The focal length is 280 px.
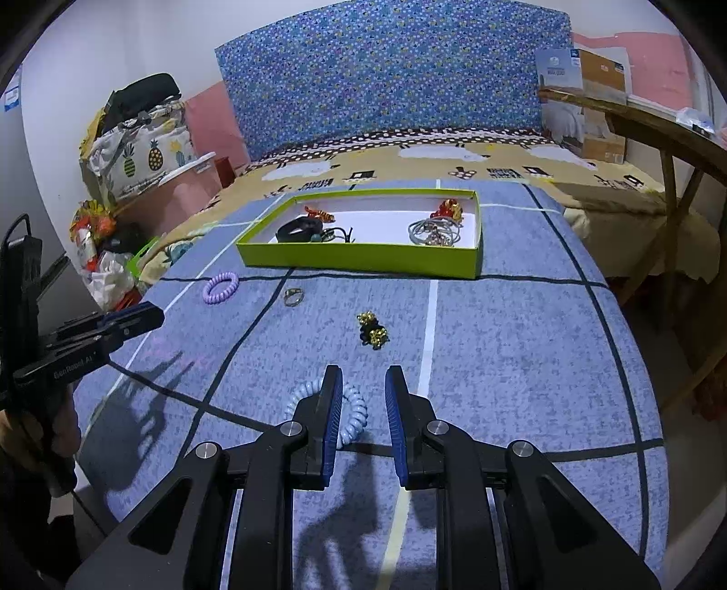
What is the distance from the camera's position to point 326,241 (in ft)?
1.109

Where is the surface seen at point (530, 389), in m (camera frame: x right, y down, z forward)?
(0.109, 0.055, 0.152)

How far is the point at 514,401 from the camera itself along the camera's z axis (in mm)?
149

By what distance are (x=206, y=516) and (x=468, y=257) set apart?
24.2cm

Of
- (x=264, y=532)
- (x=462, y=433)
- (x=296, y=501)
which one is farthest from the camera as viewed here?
(x=296, y=501)

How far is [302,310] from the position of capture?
251 millimetres

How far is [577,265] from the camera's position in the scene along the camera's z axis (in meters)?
0.227

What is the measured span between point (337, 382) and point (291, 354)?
116 millimetres

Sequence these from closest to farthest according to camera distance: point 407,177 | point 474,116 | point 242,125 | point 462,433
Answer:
point 462,433, point 407,177, point 474,116, point 242,125

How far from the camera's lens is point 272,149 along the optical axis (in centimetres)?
138.2

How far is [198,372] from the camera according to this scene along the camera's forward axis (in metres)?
0.210

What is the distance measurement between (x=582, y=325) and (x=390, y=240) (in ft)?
0.728

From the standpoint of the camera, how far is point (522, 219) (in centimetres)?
30.9

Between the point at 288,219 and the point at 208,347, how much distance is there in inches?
9.87

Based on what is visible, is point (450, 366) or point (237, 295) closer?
point (450, 366)

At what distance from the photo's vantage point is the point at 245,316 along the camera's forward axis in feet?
0.851

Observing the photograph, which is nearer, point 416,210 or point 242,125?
point 416,210

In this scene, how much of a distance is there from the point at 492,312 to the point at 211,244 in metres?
0.433

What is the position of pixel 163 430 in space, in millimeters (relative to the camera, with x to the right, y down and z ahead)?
(-159, 102, 166)

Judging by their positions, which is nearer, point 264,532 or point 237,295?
point 264,532

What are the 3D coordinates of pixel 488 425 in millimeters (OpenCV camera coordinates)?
(75, 72, 142)

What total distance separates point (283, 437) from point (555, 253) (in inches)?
12.04

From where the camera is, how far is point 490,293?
22.3 centimetres
